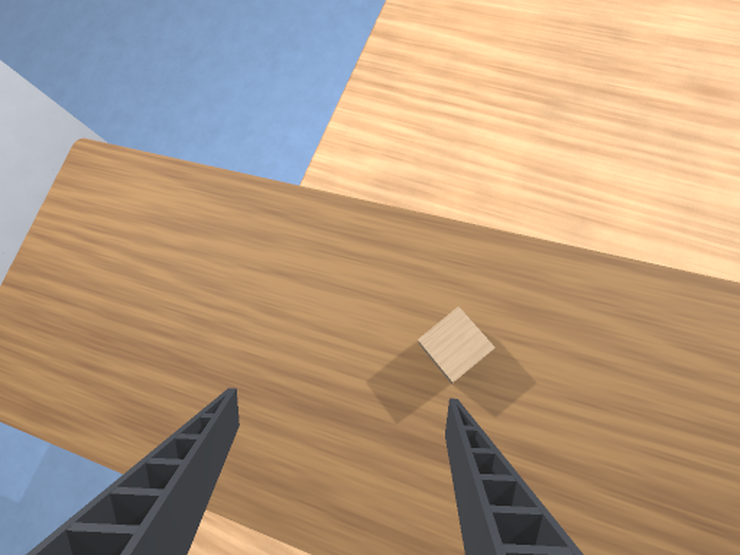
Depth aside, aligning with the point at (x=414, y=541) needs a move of 3.7 centimetres to the right and 13.7 centimetres down.
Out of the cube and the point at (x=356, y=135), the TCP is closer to the cube.
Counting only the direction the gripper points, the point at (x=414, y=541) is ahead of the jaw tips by 5.3 centimetres.
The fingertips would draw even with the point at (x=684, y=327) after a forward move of 11.1 centimetres.
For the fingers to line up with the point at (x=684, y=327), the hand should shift 21.0 centimetres to the right.
